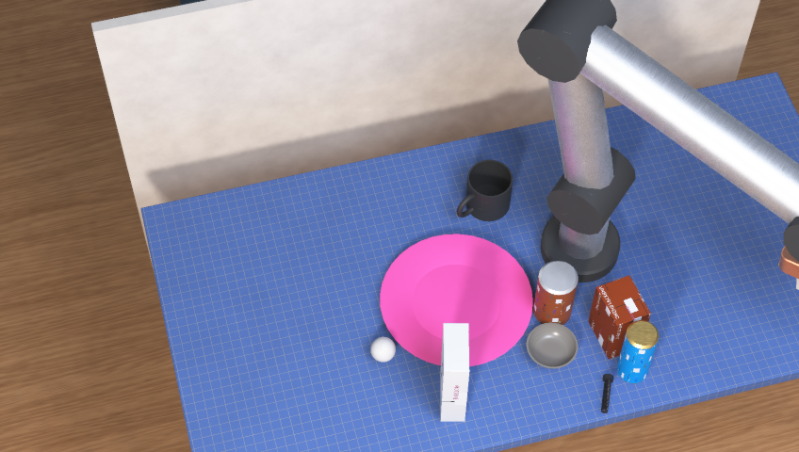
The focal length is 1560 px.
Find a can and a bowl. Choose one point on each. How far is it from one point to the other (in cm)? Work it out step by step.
Can: at (637, 351), depth ≈ 254.3 cm
Bowl: at (552, 346), depth ≈ 267.6 cm
Offset across the image ≈ 12.5 cm
Depth offset = 267.6 - 254.3 = 13.3 cm
Straight-line distance = √(offset across the image² + depth offset²) = √(12.5² + 13.3²) = 18.3 cm
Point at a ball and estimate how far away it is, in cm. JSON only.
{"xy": [383, 349], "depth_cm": 262.9}
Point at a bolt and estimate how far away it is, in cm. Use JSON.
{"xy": [606, 392], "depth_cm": 261.7}
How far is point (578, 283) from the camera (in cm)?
274.6
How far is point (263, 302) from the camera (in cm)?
272.3
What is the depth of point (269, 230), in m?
2.802
